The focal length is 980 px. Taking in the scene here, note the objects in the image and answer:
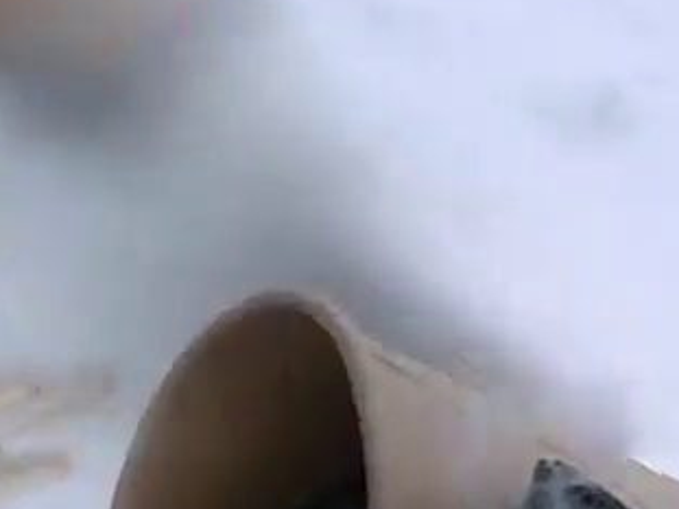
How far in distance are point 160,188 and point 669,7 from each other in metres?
0.084

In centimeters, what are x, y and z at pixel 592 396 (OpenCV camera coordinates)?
(4.7, 2.6, 17.7)

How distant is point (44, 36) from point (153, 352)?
5.9 centimetres

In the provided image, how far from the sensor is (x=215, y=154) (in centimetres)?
16.3

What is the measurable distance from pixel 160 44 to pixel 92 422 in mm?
80

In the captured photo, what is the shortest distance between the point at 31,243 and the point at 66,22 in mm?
40

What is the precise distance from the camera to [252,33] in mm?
152

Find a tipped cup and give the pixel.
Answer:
[418, 459]

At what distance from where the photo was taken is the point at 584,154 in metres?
0.153

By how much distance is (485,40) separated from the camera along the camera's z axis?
5.77 inches

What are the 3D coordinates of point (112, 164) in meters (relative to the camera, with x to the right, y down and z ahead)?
(-0.036, -0.014, 0.167)

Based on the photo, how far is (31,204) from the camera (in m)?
0.173

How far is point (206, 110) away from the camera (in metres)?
0.159

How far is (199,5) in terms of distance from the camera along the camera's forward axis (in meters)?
0.151

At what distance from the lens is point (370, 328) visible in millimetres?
176
